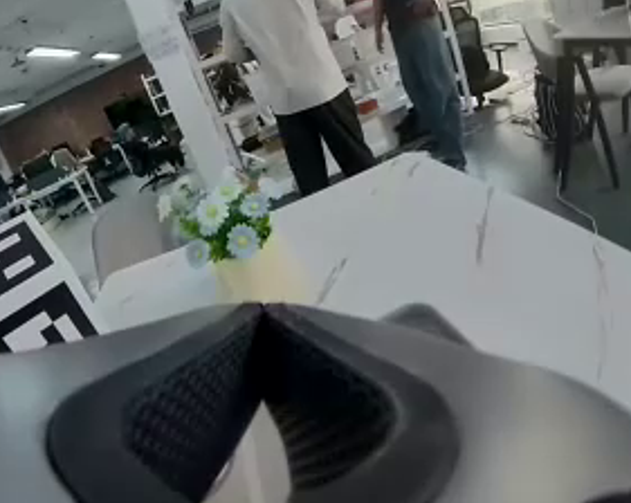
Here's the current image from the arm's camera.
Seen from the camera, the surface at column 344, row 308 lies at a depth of 41.5 cm.
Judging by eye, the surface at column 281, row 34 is 126.6 cm from the camera.
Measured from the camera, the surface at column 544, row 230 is 39.0 cm away.
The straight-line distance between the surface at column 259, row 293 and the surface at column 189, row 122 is 199.5 cm.
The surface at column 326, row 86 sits 141.1 cm from the camera.
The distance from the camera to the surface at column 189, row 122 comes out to 205.3 cm.
